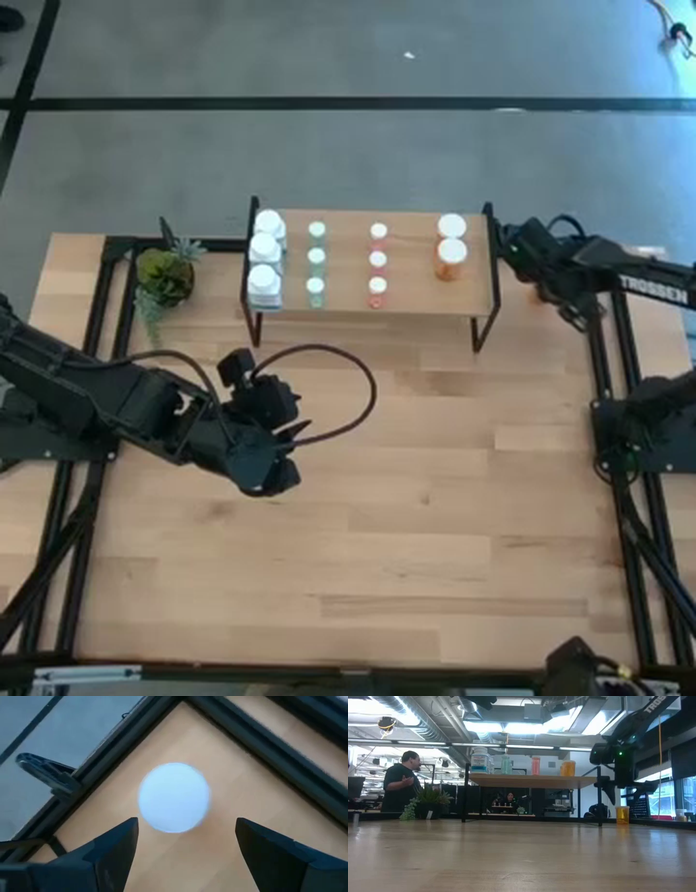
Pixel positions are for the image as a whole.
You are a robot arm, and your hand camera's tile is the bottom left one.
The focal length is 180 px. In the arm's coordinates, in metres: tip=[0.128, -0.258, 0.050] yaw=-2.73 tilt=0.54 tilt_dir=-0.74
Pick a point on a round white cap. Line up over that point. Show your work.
Round white cap: pixel (174, 798)
Spot straight below the gripper: (189, 823)
Gap right in the image ≈ -0.009 m
Gap up in the image ≈ 0.015 m
Image right, in the arm's axes = (cos(yaw), sin(yaw)) = (cos(-2.73), sin(-2.73)) = (-0.916, -0.400)
Image up, in the arm's axes = (-sin(yaw), cos(yaw)) = (0.400, -0.916)
Move = gap right × image right + gap up × image up = -0.009 × (-0.916, -0.400) + 0.015 × (0.400, -0.916) = (0.014, -0.010) m
New position = tip + move = (0.128, -0.258) + (0.014, -0.010) = (0.142, -0.268) m
Distance to move = √(0.014² + (-0.010)²) = 0.017 m
Already lined up (within 0.02 m)? 0.017 < 0.02, so yes
